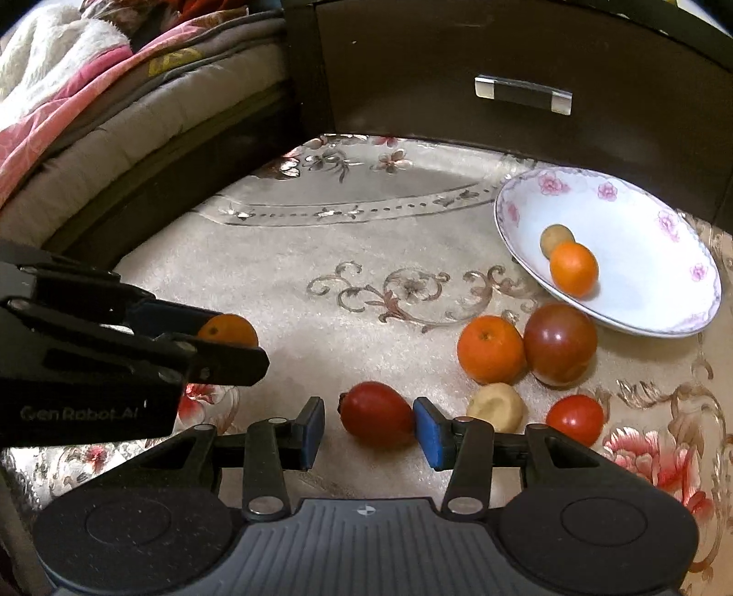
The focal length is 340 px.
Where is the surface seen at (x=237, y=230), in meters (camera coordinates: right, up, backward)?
(-0.120, 0.085, -0.286)

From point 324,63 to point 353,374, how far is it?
0.36 meters

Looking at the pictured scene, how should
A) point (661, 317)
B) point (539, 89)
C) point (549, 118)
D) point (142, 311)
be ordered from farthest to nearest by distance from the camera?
point (549, 118), point (539, 89), point (661, 317), point (142, 311)

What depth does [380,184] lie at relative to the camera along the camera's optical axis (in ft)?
1.01

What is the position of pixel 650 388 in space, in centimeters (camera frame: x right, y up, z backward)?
(16.5, -3.8, -14.6)

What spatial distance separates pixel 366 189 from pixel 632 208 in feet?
0.82

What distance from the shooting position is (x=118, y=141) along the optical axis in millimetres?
213

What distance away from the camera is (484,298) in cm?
20.9

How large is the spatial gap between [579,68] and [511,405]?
29.0 centimetres

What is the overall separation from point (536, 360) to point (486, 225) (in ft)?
0.46

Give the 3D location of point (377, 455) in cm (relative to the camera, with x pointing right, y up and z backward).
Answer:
(0.4, -6.5, -15.7)

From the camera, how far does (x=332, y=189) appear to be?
31.2 centimetres

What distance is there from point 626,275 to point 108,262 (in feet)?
1.42

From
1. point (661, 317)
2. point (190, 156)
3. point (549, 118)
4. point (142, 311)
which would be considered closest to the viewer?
point (142, 311)

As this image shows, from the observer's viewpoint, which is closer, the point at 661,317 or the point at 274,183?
the point at 661,317

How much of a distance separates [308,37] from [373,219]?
0.26 metres

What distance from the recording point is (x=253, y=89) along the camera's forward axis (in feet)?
1.07

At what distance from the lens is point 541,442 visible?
77 mm

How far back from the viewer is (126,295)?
0.12m

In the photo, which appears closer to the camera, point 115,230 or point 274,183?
point 115,230

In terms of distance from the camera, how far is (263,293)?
235 mm

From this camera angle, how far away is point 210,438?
0.263 ft
